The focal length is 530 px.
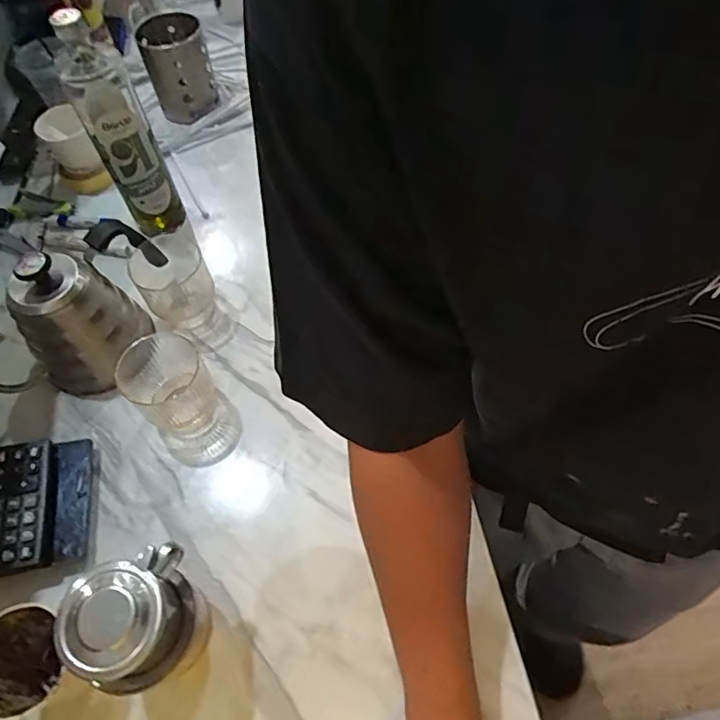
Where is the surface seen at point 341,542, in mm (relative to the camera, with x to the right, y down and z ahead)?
(-18, 183, 531)

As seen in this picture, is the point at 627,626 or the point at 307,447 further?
the point at 627,626

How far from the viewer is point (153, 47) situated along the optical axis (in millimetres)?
771

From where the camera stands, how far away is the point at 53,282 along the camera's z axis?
538 mm

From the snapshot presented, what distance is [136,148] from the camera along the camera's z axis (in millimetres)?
635

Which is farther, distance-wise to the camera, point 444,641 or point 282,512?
point 282,512

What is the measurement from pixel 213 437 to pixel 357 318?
14.85 inches

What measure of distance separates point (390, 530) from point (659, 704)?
118.1cm

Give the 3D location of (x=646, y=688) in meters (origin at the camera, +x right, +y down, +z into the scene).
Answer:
(0.632, 0.725, 1.175)

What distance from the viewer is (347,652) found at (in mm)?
479

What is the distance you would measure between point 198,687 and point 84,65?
0.634m

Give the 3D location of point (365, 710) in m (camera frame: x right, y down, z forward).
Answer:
(0.004, 0.303, 0.457)

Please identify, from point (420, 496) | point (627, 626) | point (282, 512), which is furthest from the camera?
point (627, 626)

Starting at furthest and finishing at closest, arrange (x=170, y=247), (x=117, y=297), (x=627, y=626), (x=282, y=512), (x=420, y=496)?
(x=627, y=626)
(x=170, y=247)
(x=117, y=297)
(x=282, y=512)
(x=420, y=496)

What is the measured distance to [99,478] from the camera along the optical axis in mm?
562

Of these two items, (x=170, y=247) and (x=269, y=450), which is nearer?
(x=269, y=450)

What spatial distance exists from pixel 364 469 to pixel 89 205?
0.647 m

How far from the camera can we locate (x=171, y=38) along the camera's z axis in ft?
2.620

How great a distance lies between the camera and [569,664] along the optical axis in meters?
1.154

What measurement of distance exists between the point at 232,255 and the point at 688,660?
1.233 m

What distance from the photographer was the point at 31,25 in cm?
72.7

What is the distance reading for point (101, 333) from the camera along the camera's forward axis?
0.590 metres

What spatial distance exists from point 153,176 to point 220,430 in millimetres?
341
